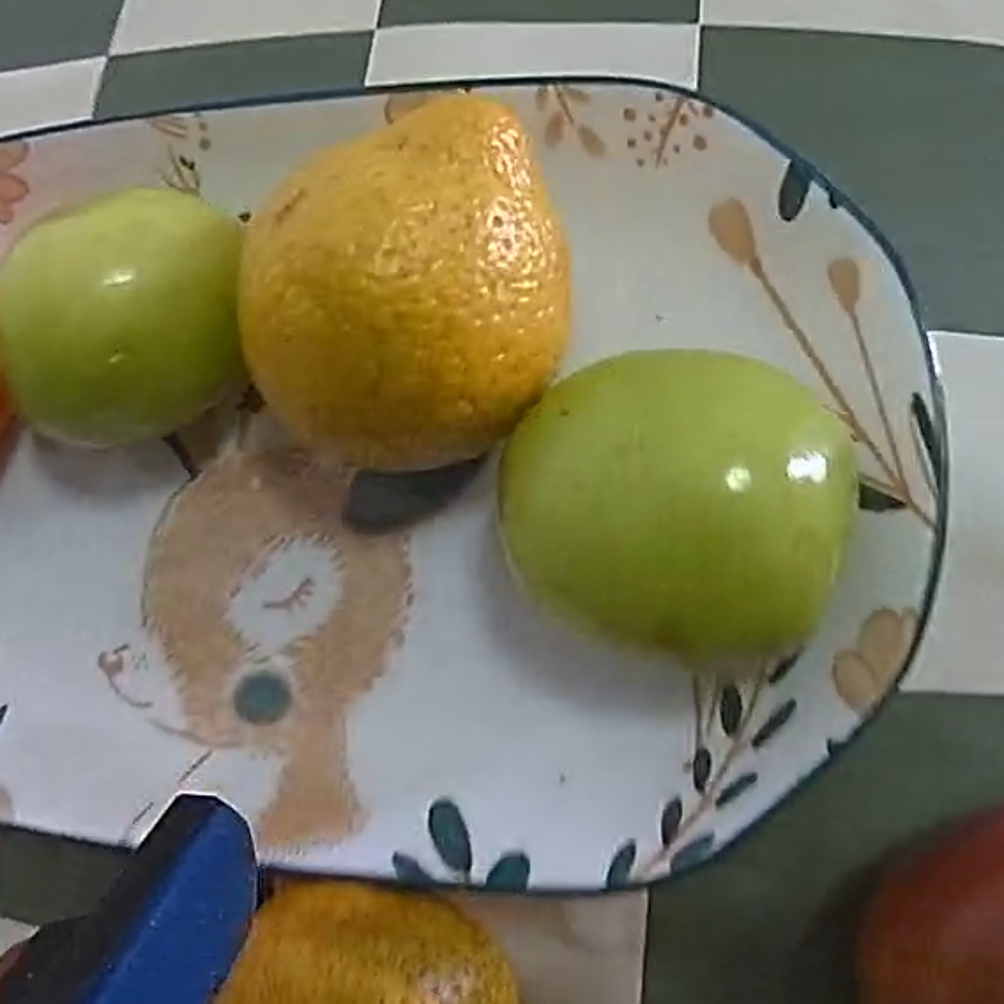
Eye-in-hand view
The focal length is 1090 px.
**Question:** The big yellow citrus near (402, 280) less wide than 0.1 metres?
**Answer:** Yes.

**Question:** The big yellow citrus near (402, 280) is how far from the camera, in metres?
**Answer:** 0.165 metres.

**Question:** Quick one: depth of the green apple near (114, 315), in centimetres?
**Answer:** 18.0 centimetres.

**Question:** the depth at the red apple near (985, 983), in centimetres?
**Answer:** 15.5 centimetres.

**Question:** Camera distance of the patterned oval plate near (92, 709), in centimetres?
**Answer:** 21.3 centimetres.

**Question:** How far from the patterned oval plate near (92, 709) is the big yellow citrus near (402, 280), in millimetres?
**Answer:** 124 millimetres.

